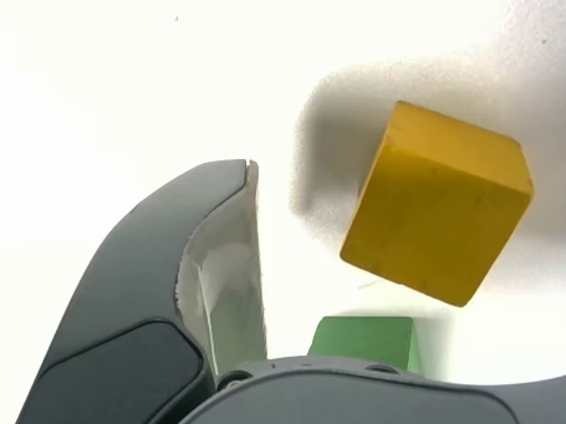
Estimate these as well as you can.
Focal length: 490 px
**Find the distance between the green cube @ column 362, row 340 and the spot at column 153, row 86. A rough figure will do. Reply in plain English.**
~5 in

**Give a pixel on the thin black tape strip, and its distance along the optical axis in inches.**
I can't answer that: there isn't a thin black tape strip in the photo.

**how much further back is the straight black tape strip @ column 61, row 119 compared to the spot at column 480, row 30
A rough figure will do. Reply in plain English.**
I don't see the straight black tape strip anywhere in the frame.

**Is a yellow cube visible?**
yes

